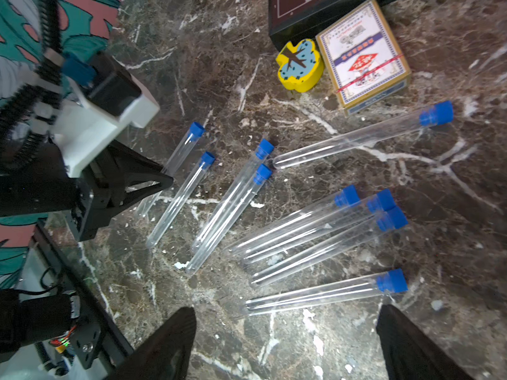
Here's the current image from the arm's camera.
Give the distance from the end effector fingertips to the card box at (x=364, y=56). (Unit: centimeters) Tell me briefly.
21.0cm from the fingertips.
How much lateral travel brings the tool tip in line with the blue stopper in centimeters? Answer in a sentence.
It's 8.2cm to the right.
From the jaws, how far left or right is the yellow flower-shaped block in centimeters? Tell me briefly.
Probably 1.5cm to the right.
In the wrist camera image, does the gripper need to move up or down to point straight at the yellow flower-shaped block? Answer in a sentence.
Move the hand up.
Checking: how far is the yellow flower-shaped block from my camera right now in centimeters? Answer in a sentence.
It's roughly 23.1cm from the lens.
